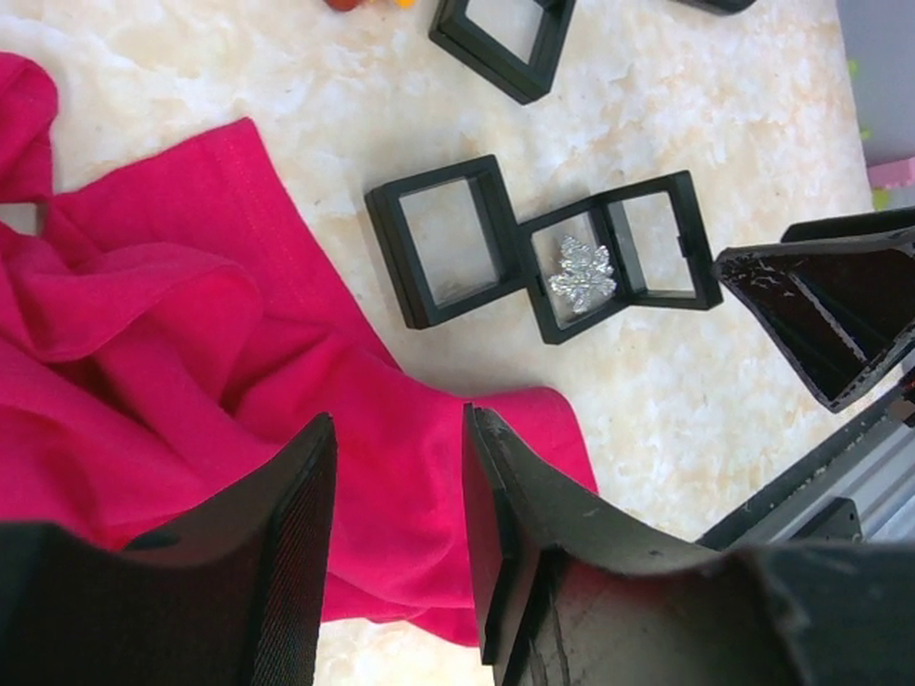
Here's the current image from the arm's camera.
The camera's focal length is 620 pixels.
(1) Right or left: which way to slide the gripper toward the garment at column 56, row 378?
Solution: Left
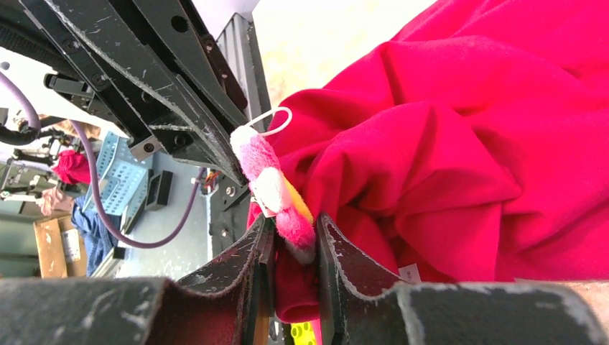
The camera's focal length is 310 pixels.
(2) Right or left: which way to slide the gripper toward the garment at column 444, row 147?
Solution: Right
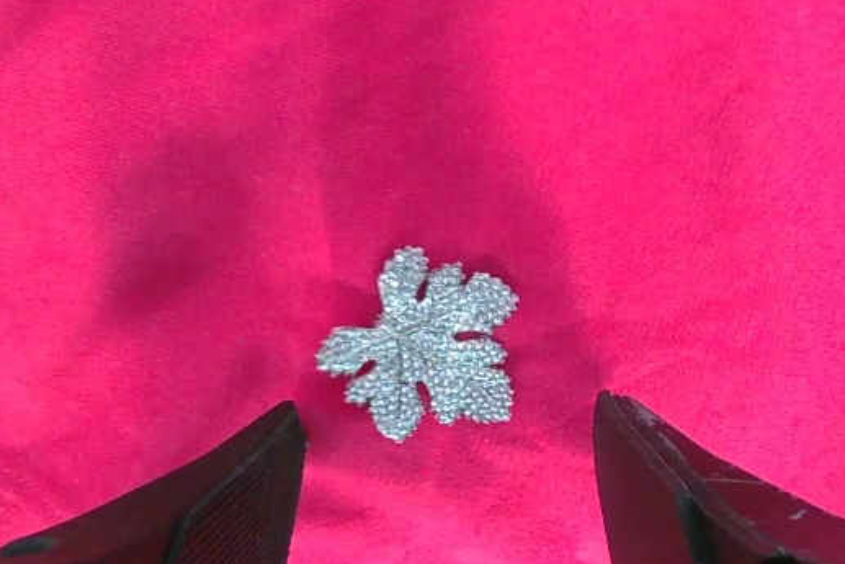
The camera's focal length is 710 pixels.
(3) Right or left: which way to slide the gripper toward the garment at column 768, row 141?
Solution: Right
